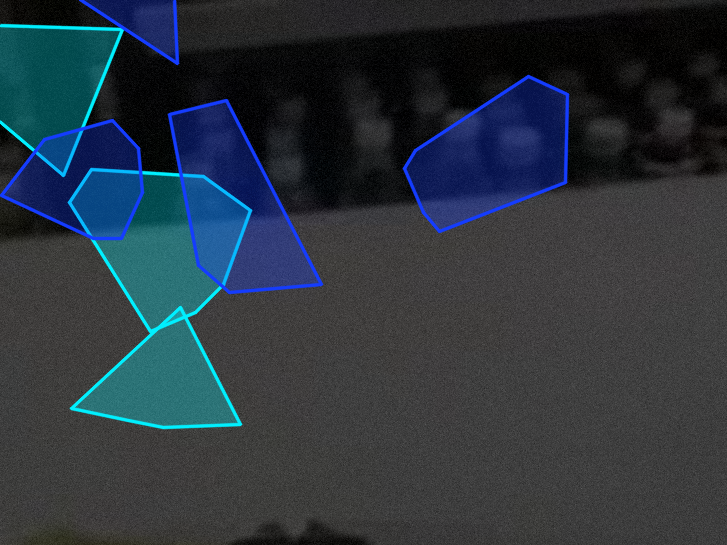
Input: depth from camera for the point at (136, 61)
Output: 0.833 m
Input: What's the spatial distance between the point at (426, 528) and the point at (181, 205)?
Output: 0.713 m
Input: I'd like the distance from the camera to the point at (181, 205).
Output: 0.922 m
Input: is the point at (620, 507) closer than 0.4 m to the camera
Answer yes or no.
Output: Yes
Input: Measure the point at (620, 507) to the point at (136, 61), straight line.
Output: 0.678 m
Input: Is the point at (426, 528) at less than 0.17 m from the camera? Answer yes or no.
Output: No
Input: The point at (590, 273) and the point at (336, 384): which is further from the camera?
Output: The point at (590, 273)
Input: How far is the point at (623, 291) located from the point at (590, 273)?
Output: 0.014 m
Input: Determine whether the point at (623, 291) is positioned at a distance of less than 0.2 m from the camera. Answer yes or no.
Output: No
